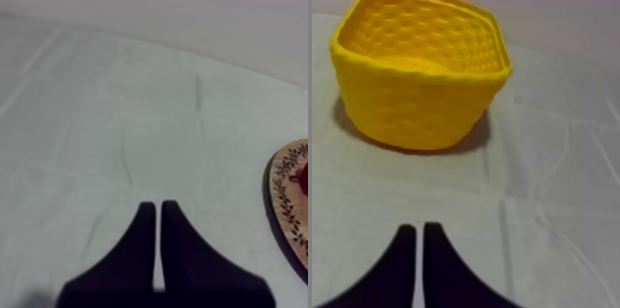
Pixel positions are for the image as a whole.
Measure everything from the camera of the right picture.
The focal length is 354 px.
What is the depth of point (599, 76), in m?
0.616
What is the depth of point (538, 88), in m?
0.527
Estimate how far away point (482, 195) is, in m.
0.356
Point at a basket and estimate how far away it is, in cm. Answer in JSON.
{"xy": [422, 76], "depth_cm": 29.4}
